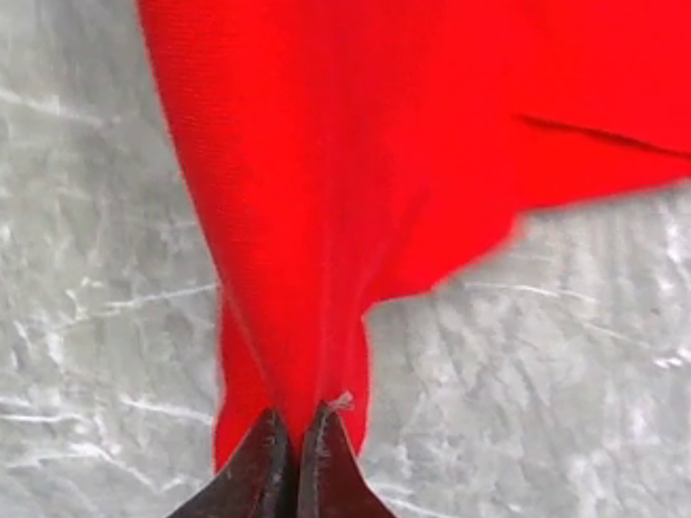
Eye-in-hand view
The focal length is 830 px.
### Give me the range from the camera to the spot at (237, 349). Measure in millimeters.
286 mm

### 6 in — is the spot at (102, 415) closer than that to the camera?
no

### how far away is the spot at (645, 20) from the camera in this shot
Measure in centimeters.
27.6 cm

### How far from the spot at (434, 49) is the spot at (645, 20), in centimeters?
7.0 cm

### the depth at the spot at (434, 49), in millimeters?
269 mm

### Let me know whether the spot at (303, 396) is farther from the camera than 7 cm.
yes

